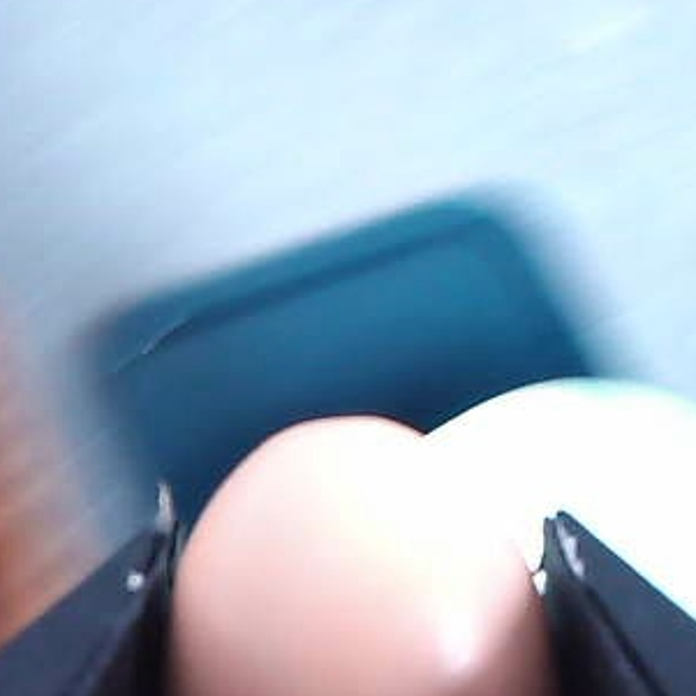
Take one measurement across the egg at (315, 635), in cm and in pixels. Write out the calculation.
True span ≈ 4.0 cm
Endpoints: (169, 635), (546, 635)
Span in pixels = 546 - 169 = 377 px
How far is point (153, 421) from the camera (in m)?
0.322
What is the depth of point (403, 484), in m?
0.113
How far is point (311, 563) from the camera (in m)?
0.106
